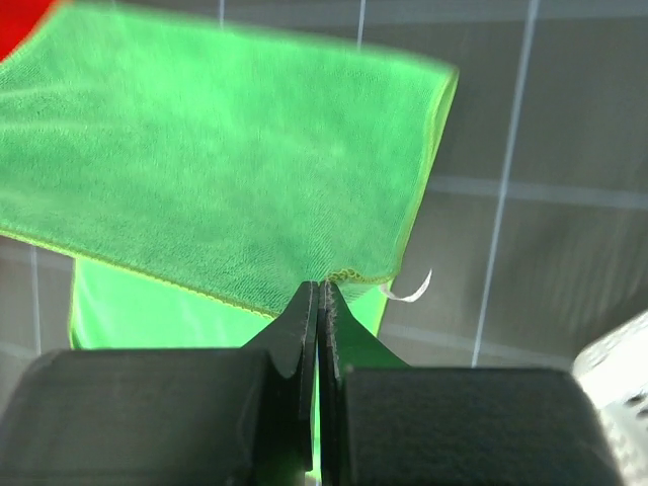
From the camera's point of view, how much farther is point <21, 324> than point <167, 97>, in inches? Tell me briefly.
I'd say 5.1 inches.
depth from camera for point <450, 392>
Give it in inches. Tell me briefly.
Around 1.3 inches.
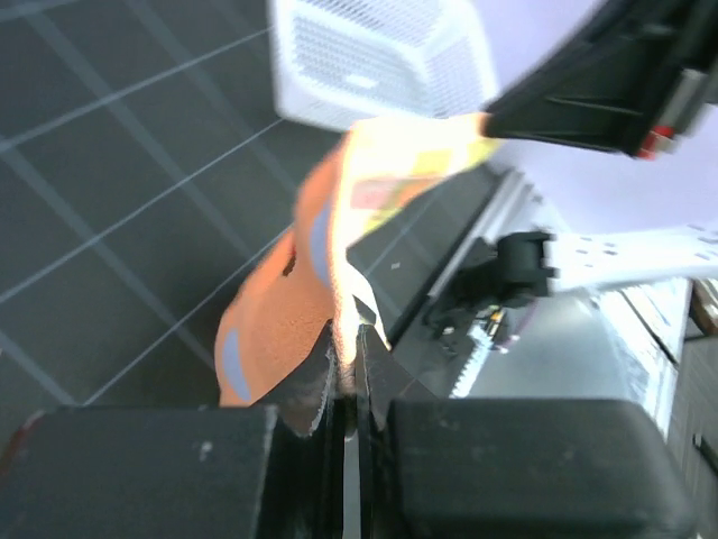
From the camera's point of view, how much farther is point <514, 79> than point <149, 353>, in inches? Tell me briefly.
I'd say 12.8 inches.
depth from camera for point <303, 140>
Give it in inches. Tell me briefly.
Around 22.5 inches.
